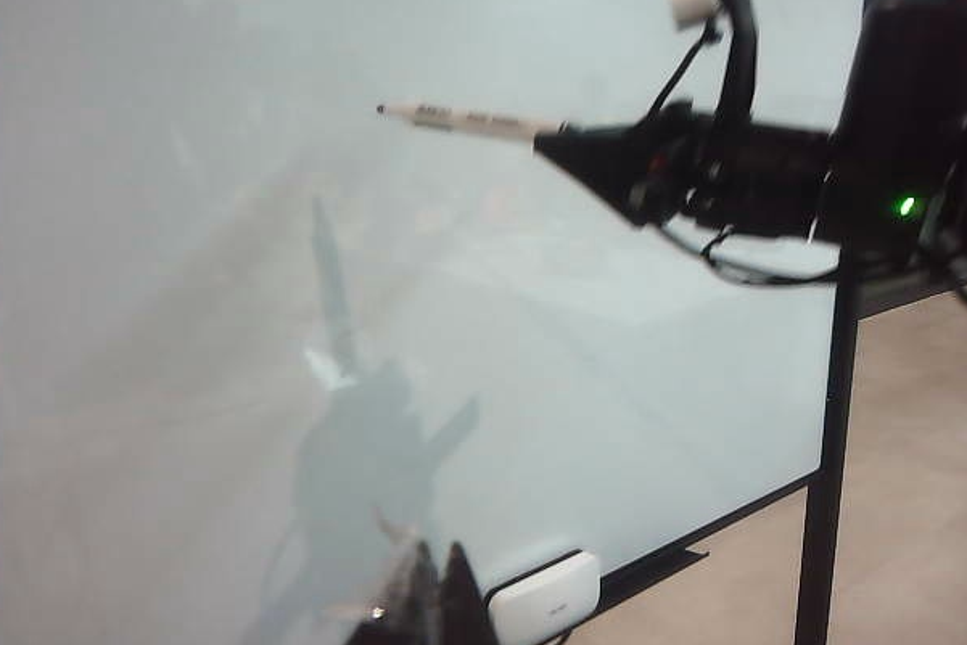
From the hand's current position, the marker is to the right.
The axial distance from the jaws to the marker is 35.6cm.
